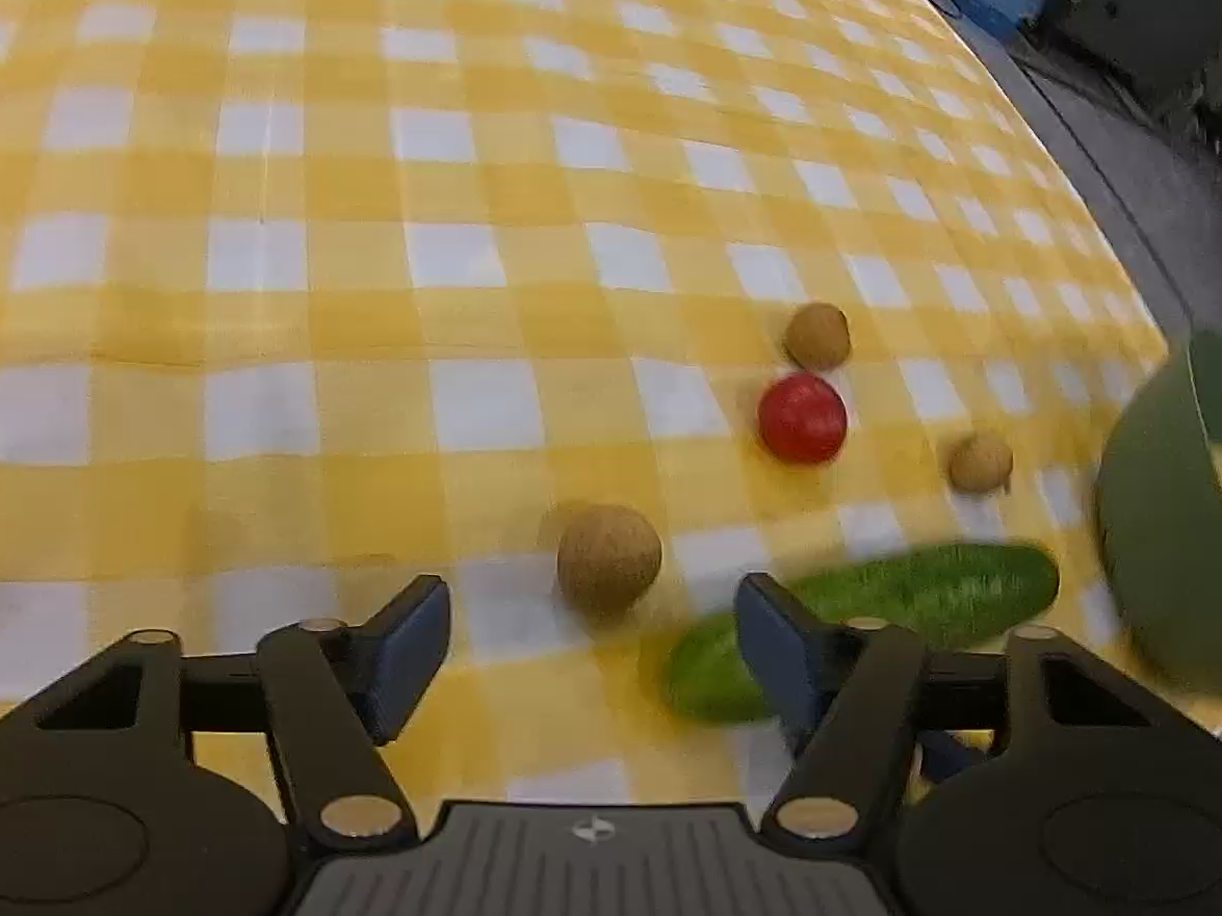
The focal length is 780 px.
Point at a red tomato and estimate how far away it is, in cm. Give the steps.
Position in the image: (799, 413)
Opposite edges: (801, 373), (801, 463)
Span in the image = 463 − 373 = 90 px
Actual span ≈ 2.8 cm
Depth = focal length × actual span ÷ span in the image = 780 × 2.8 ÷ 90 = 24.3 cm
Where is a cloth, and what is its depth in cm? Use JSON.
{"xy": [238, 235], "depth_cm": 21.2}
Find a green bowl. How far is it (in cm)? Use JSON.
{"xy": [1180, 577], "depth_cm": 24.3}
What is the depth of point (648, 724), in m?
0.188
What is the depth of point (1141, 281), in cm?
156.1
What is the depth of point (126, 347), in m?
0.181
